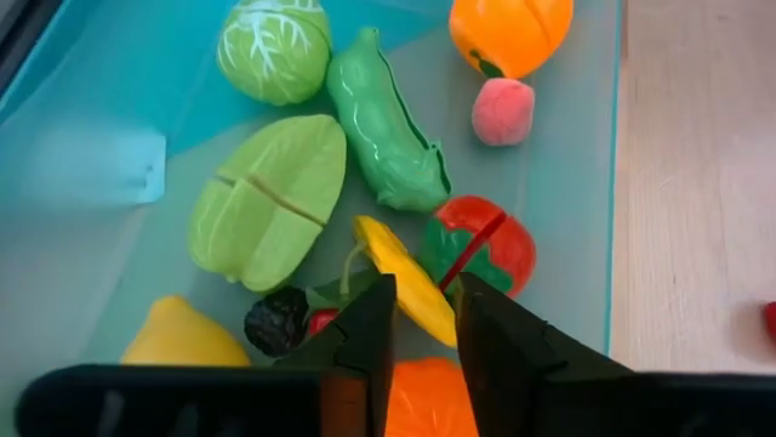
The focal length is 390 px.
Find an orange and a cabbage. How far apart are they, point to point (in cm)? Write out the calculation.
Orange: pixel (509, 30), depth ~ 16.5 cm
Cabbage: pixel (273, 50), depth ~ 15.7 cm
Offset in the image plane ~ 9.8 cm
Depth offset = 16.5 - 15.7 = 0.8 cm
Straight-line distance = sqrt(offset in the image plane**2 + depth offset**2) = sqrt(9.8**2 + 0.8**2) = 9.8 cm
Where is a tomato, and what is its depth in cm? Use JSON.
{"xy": [485, 244], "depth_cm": 13.5}
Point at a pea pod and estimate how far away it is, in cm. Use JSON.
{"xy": [388, 126], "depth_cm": 15.6}
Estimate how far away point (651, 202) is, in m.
0.188
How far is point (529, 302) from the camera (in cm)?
16.8
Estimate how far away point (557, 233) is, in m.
0.180
